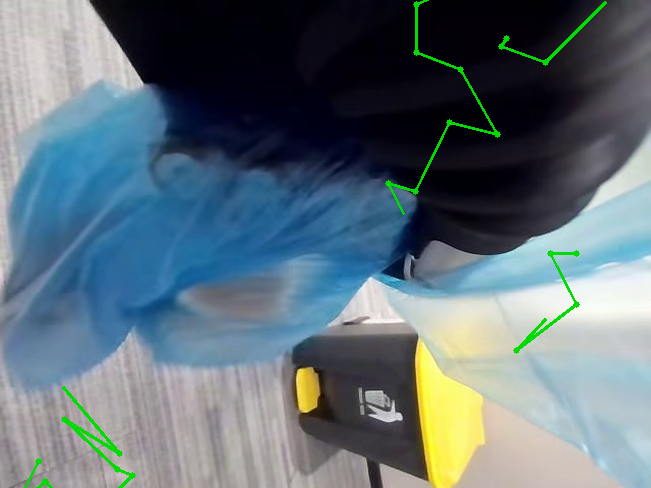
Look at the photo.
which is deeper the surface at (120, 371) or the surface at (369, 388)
Of the surface at (120, 371) and the surface at (369, 388), the camera is farther from the surface at (369, 388).
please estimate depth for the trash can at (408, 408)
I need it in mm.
The trash can at (408, 408) lies at roughly 659 mm from the camera.
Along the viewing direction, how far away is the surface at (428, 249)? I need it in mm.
The surface at (428, 249) sits 100 mm from the camera.
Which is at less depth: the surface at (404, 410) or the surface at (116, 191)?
Looking at the surface at (404, 410) and the surface at (116, 191), the camera sits closer to the surface at (116, 191).
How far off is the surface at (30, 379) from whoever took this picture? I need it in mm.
By my estimate, the surface at (30, 379) is 88 mm from the camera.
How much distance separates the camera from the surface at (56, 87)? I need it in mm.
The distance from the camera to the surface at (56, 87) is 499 mm.
